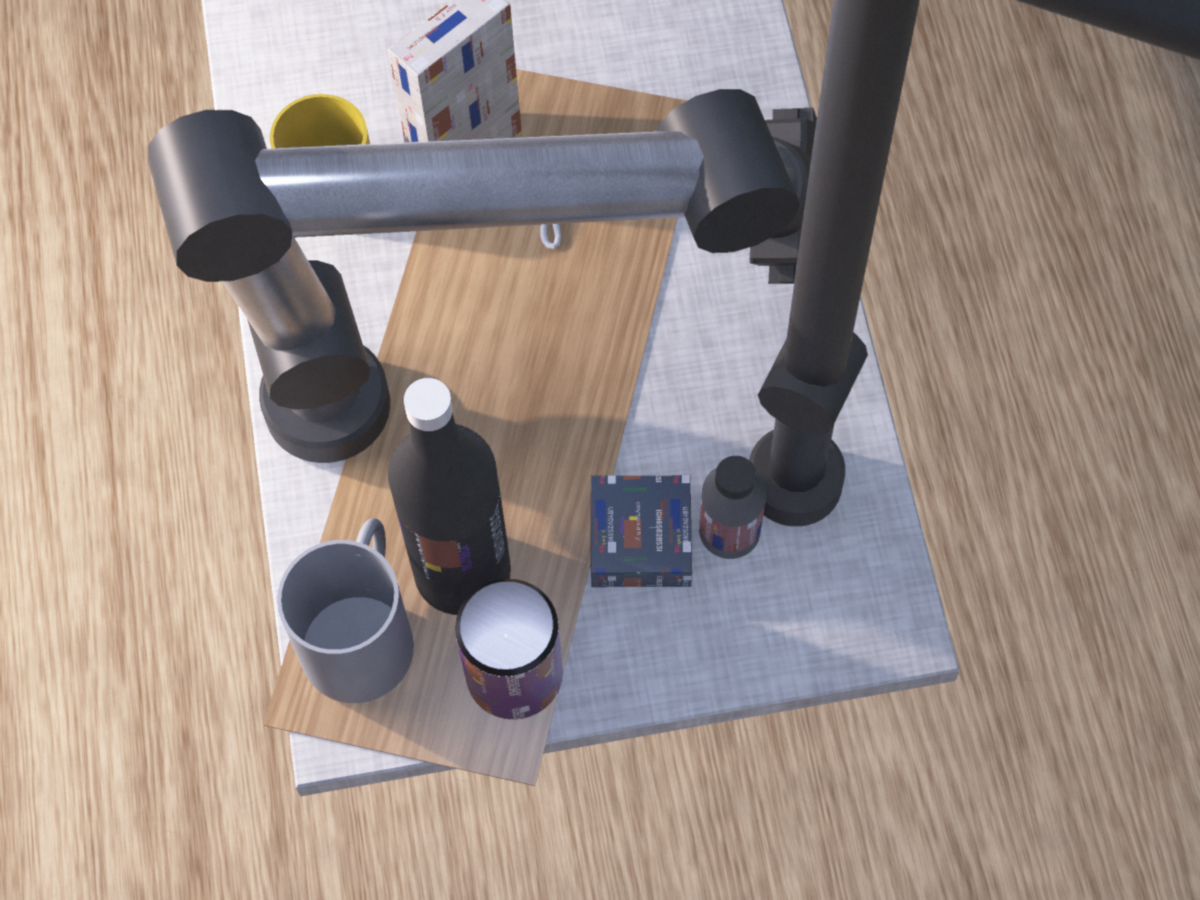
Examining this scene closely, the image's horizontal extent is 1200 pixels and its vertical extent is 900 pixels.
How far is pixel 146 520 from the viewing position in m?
2.536

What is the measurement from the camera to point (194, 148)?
134.0 cm

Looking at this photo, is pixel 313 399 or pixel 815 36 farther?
pixel 815 36

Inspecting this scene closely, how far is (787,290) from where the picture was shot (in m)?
1.720

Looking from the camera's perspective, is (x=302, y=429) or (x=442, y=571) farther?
(x=302, y=429)

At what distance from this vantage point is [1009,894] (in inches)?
91.68

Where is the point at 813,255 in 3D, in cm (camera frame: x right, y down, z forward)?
(13.2, -12.1, 128.8)

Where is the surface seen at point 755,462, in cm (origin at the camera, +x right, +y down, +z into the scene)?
(12.1, 1.0, 161.6)

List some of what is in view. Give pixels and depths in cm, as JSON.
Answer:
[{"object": "box", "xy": [458, 74], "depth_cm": 163.3}, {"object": "mug", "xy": [345, 615], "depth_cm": 159.9}]

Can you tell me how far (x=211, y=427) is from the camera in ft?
8.488

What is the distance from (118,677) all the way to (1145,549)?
123.4cm

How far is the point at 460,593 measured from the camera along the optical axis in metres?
1.559

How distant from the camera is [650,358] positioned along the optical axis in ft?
5.562

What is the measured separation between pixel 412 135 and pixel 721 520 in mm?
416

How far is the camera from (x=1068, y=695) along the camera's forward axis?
2.425 meters

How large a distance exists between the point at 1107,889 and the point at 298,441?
1178 mm

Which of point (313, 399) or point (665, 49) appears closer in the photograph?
point (313, 399)

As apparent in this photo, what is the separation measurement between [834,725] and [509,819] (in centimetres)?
39.1
